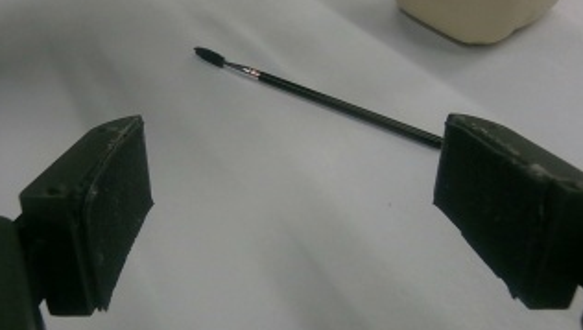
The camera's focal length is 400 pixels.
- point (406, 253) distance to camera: 0.171 m
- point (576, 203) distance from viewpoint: 0.074 m
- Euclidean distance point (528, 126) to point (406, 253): 0.095 m
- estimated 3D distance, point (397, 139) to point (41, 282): 0.174 m
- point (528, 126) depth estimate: 0.205 m
